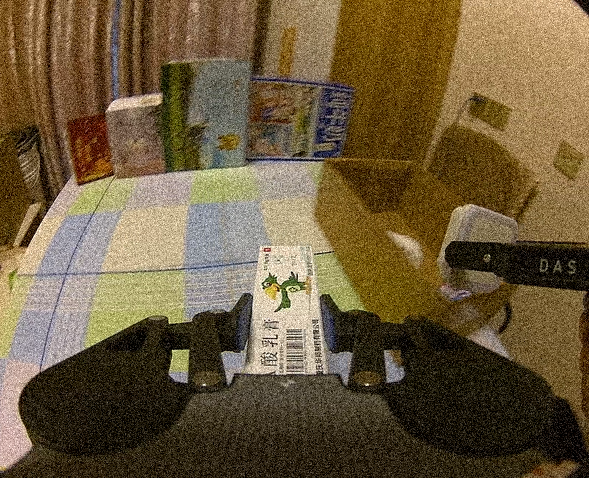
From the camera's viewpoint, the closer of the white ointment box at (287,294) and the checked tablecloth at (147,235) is the white ointment box.
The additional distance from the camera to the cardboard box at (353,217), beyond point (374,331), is 30 centimeters.
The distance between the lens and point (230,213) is 53 centimeters.
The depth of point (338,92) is 65 centimeters.
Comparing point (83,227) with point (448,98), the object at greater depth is point (448,98).
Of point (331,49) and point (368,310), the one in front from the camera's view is point (368,310).
